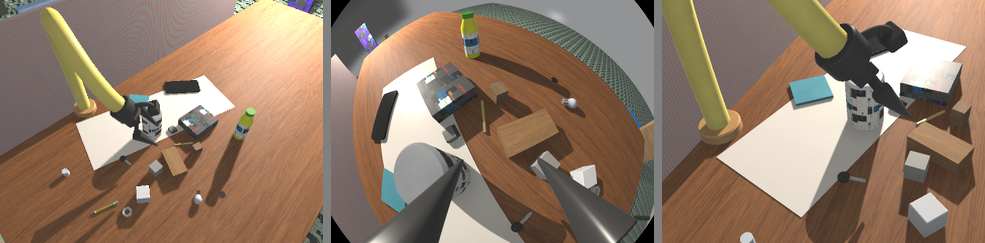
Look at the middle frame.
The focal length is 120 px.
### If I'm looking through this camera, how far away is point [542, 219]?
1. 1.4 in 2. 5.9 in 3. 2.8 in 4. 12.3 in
2. 5.9 in

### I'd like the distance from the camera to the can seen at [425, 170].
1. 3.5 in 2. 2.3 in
1. 3.5 in

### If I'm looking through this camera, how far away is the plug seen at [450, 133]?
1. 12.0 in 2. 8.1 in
2. 8.1 in

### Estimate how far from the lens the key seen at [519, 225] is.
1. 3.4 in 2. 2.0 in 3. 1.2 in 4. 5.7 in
4. 5.7 in

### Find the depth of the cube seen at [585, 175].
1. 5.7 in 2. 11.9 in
1. 5.7 in

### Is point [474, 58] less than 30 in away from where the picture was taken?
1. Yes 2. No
1. Yes

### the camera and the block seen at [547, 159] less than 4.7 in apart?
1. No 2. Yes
1. No

